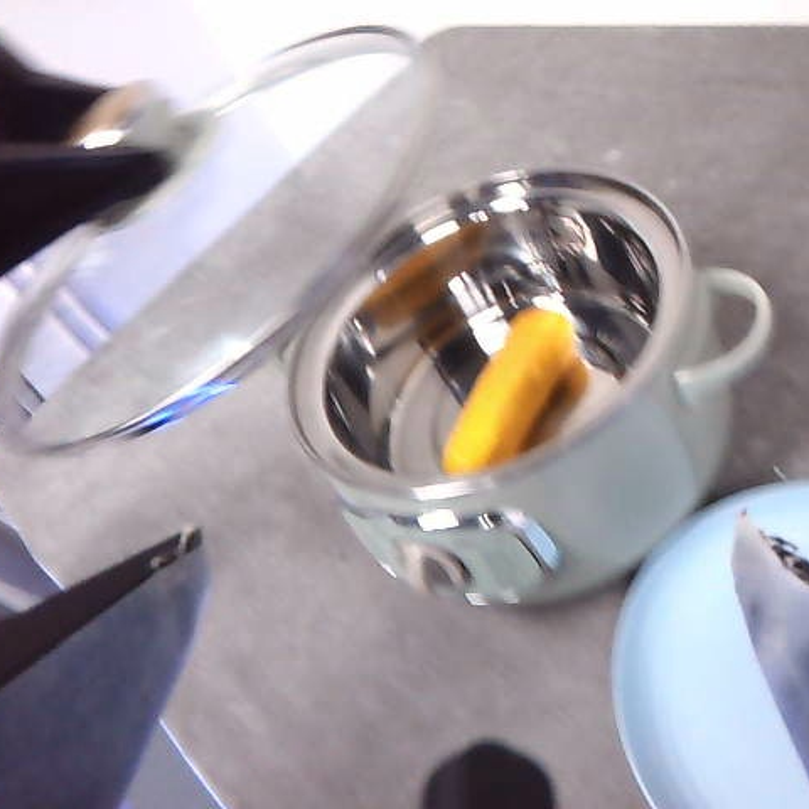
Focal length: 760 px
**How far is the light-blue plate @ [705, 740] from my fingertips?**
0.29 m

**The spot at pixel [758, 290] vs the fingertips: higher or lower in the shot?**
higher

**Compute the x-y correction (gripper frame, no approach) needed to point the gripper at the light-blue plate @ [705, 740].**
right by 0.11 m, down by 0.21 m

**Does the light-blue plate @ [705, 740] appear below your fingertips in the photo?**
yes

